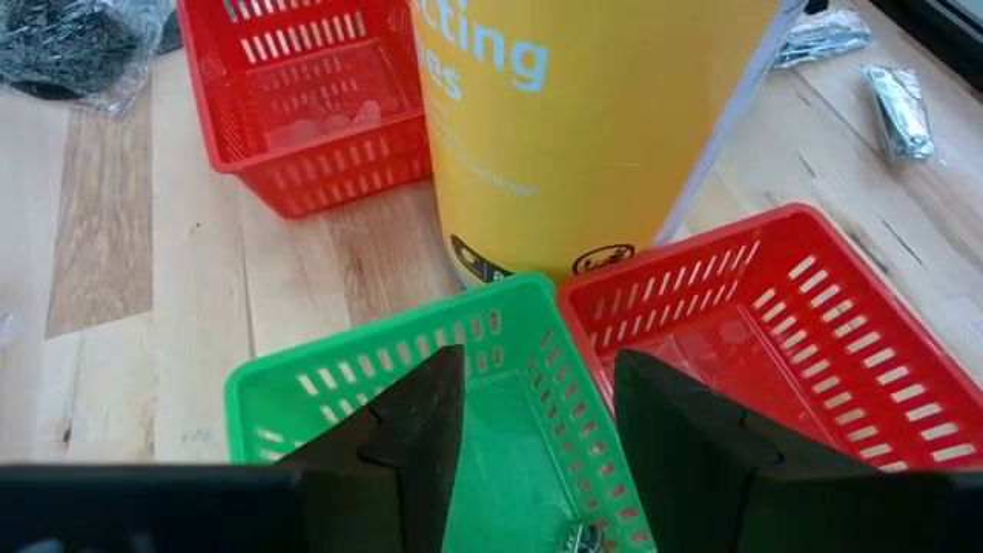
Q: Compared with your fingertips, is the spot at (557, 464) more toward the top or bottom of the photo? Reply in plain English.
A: The spot at (557, 464) is closer to the bottom edge than the fingertips.
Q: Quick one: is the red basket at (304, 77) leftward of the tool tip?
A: Yep.
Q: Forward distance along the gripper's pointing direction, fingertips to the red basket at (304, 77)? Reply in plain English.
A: The forward distance from the fingertips along the tool axis to the red basket at (304, 77) is 23.7 cm.
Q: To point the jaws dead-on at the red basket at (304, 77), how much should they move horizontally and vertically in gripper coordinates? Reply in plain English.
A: The alignment correction needed for the red basket at (304, 77) in the gripper's own frame is 12.8 cm to the left and 6.4 cm up.
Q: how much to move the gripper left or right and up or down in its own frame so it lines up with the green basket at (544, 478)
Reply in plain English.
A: In the end effector's frame, pointing the fingers straight at the green basket at (544, 478) calls for a shift of 1.0 cm to the right and 8.7 cm down.
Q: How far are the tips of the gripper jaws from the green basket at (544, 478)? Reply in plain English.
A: Distance from the claw tips to the green basket at (544, 478) is estimated at 10.6 cm.
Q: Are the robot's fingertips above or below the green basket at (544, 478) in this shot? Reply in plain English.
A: In the shot, the robot's fingertips are above the green basket at (544, 478).
